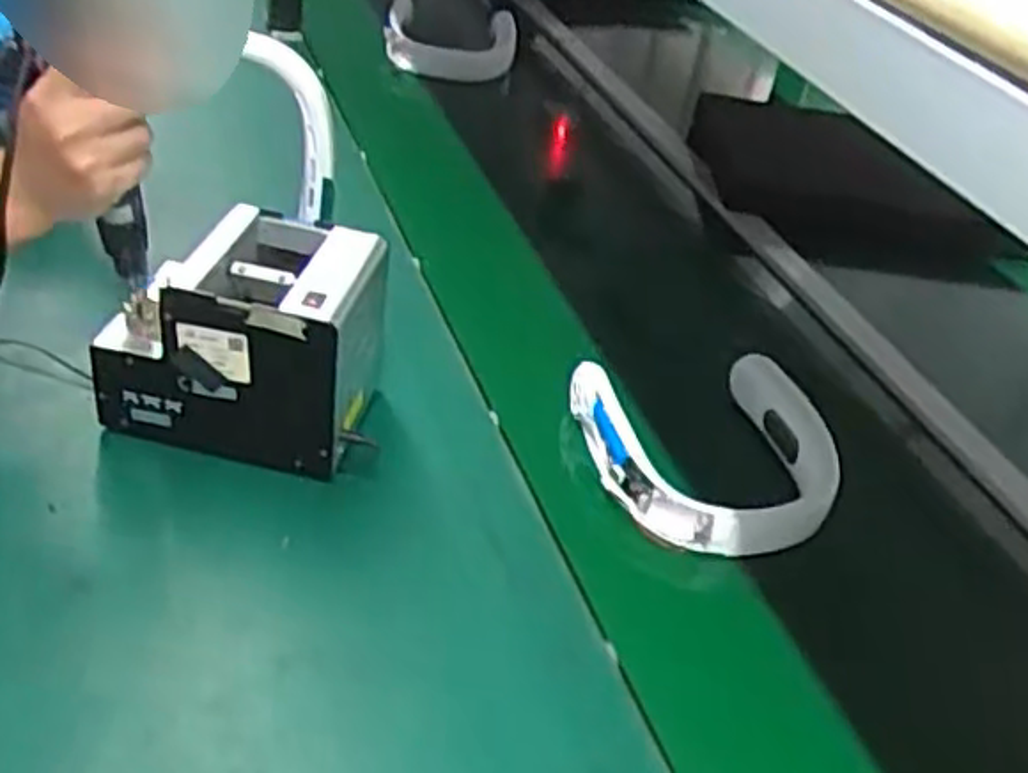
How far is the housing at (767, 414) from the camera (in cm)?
84.0
